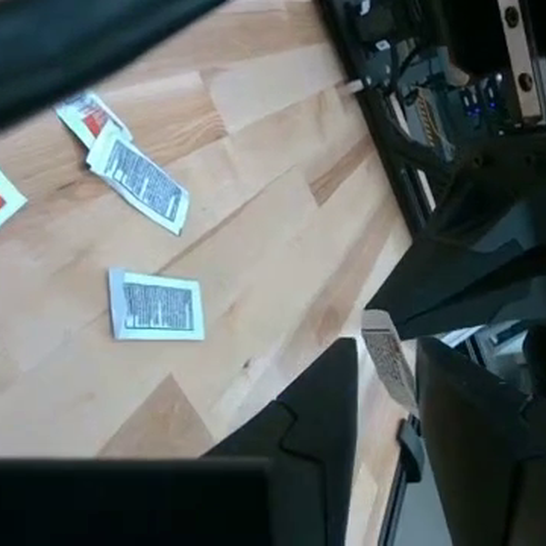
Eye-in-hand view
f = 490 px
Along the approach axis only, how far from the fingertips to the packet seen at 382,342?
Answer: Around 35 mm.
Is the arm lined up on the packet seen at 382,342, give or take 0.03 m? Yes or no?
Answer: Yes.
